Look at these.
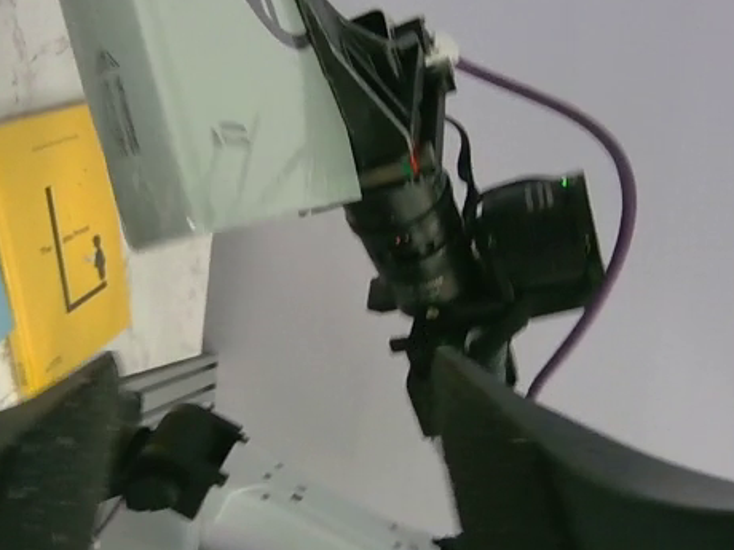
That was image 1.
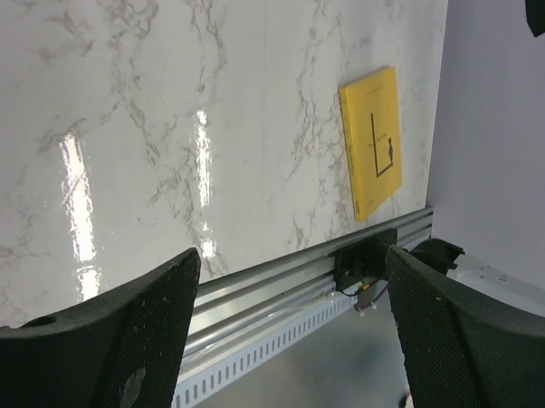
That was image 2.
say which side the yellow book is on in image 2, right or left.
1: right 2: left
1: right
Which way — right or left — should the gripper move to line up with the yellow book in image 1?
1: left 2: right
1: left
